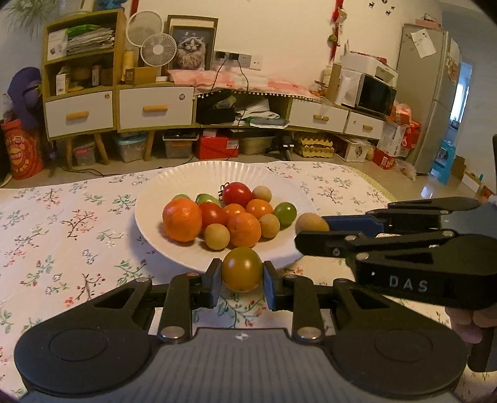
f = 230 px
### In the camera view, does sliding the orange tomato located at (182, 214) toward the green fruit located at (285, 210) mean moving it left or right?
right

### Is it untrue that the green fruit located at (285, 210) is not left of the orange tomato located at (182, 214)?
no

